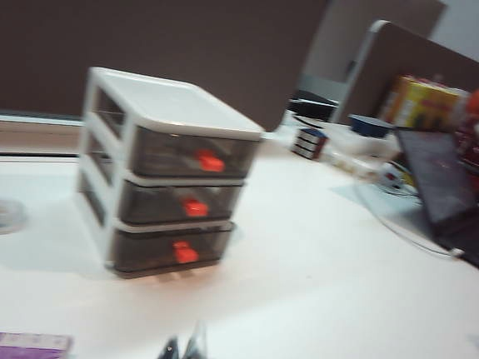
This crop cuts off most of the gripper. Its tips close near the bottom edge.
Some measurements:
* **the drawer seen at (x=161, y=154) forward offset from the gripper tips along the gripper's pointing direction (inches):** 9
